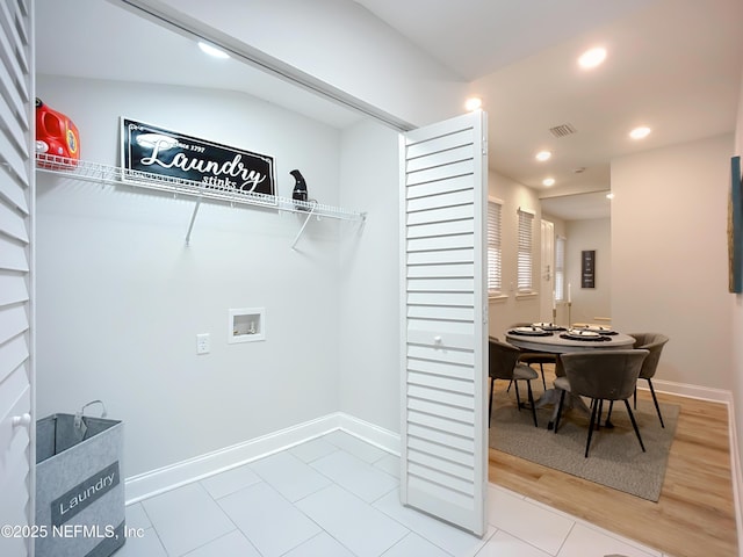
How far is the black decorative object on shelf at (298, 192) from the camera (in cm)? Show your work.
Edges: (297, 168), (301, 210)
Real size ≈ 31.0 cm
Size in the image = √((301 − 297)² + (210 − 168)²) = 42 px
Focal length ≈ 360 px
Distance from the camera = focal length × real size ÷ size in the image = 360 × 31.0 ÷ 42 = 265.7 cm
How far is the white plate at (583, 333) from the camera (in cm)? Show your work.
Edges: (563, 334), (601, 335)
Real size ≈ 35.3 cm
Size in the image = √((601 − 563)² + (335 − 334)²) = 38 px
Distance from the camera = focal length × real size ÷ size in the image = 360 × 35.3 ÷ 38 = 334.4 cm
